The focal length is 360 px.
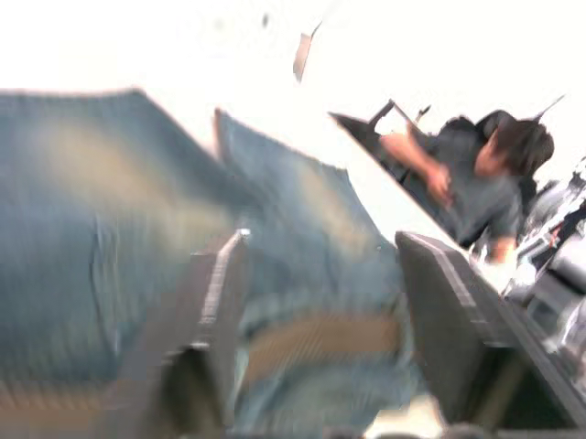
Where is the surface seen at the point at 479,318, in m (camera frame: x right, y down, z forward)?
(0.033, 0.018, 0.063)

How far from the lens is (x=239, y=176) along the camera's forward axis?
0.372 meters

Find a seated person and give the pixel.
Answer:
(457,165)

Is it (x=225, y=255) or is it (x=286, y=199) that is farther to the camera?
(x=286, y=199)

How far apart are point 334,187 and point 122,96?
288 mm

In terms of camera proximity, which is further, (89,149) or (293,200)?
(293,200)

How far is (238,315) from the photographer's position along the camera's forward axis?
0.271ft

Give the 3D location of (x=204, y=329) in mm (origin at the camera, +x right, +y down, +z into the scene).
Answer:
(-15, 19, 60)

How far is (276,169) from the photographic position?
0.437 m

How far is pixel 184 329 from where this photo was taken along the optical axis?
0.061 metres

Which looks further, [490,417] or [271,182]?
[271,182]

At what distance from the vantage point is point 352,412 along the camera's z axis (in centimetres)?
25.6

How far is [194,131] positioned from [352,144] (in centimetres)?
40.6

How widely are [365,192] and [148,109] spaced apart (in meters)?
0.359

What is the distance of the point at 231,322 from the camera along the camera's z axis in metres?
0.074

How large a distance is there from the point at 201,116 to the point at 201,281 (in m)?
0.372

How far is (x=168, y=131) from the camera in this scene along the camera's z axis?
0.350 metres

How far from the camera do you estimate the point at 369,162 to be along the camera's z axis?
0.704 m
